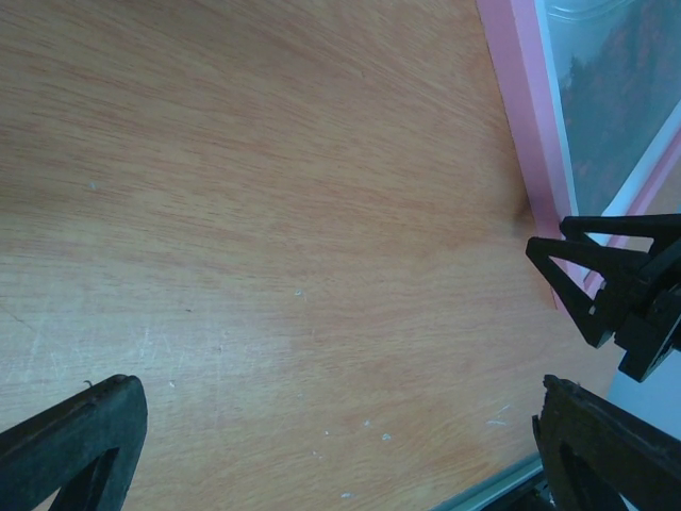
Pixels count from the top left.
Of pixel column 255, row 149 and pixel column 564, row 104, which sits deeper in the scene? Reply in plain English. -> As for pixel column 255, row 149 and pixel column 564, row 104, the farther away is pixel column 564, row 104.
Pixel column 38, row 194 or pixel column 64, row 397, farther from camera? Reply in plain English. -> Comparing pixel column 38, row 194 with pixel column 64, row 397, the object at greater depth is pixel column 64, row 397.
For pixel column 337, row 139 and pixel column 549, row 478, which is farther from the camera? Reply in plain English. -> As for pixel column 337, row 139 and pixel column 549, row 478, the farther away is pixel column 337, row 139.
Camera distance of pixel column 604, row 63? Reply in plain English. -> From the viewpoint of this photo, pixel column 604, row 63 is 313 millimeters away.
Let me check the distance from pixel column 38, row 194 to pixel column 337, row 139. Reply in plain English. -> The distance of pixel column 38, row 194 from pixel column 337, row 139 is about 118 millimeters.
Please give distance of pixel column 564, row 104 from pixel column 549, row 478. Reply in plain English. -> The real-world distance between pixel column 564, row 104 and pixel column 549, row 478 is approximately 281 millimeters.
